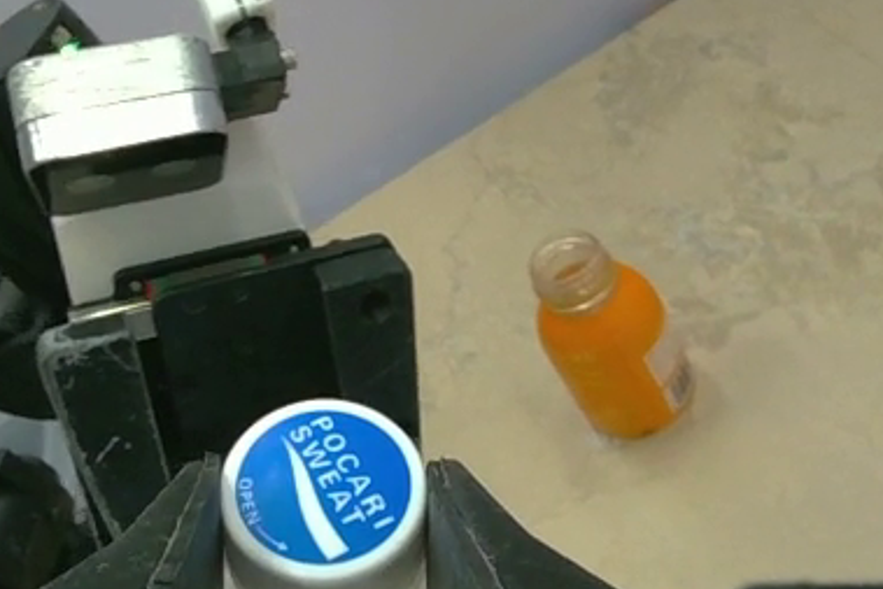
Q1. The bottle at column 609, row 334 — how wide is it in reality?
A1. 60 mm

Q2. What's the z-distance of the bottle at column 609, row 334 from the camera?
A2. 490 mm

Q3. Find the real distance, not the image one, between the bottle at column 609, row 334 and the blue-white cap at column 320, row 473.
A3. 380 mm

